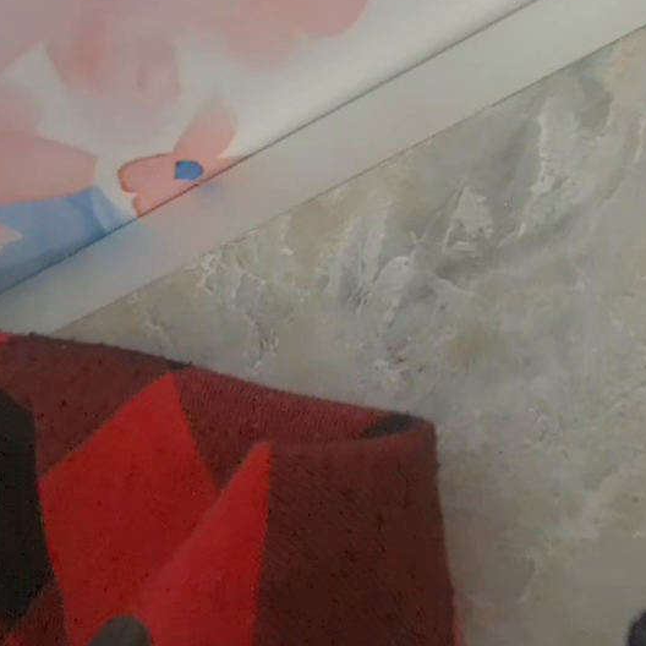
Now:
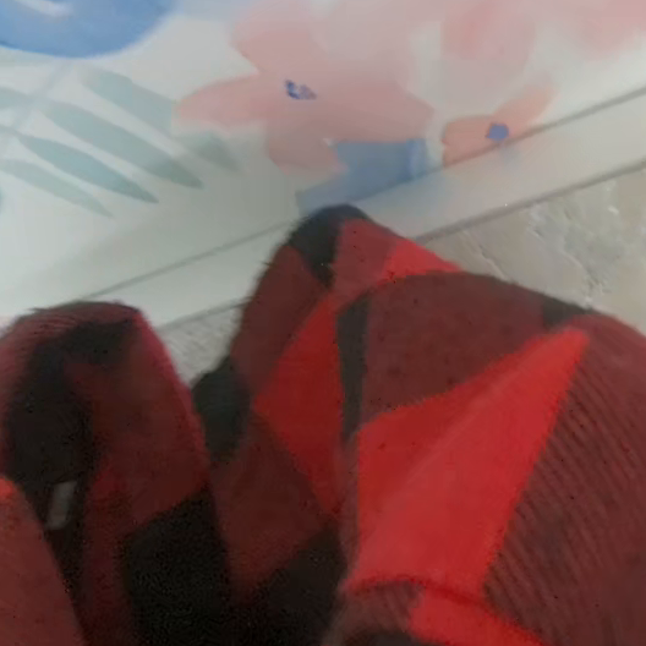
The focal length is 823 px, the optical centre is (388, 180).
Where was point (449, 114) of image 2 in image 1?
[116, 157]
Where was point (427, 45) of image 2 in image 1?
[41, 81]
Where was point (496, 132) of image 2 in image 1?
[186, 171]
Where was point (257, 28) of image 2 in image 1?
out of view
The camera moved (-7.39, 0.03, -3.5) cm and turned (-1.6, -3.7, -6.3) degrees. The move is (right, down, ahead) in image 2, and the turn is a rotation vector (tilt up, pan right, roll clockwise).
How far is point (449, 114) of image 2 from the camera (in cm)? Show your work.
Match in image 1: (116, 157)
Lens distortion: small
Without the rotation = (116, 157) rotated by (1.6, 3.7, 6.3) degrees = (179, 108)
Shift in x = 179 − 449 = -270 px
Pixels from centre = 179 − 388 = -209 px
Depth = (focal length × move right − pixels from centre × move ahead) ÷ shift = (823 × (-7.39) − (-209) × (-3.5)) ÷ (-270) = (-6081.97 − 731.5) ÷ (-270) = -6813.47 ÷ (-270) = 25.2 cm
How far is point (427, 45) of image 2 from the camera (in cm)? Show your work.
Match in image 1: (41, 81)
Lens distortion: small, but non-square pixels can throw off triangulation
Estimated depth ≈ 22.5 cm
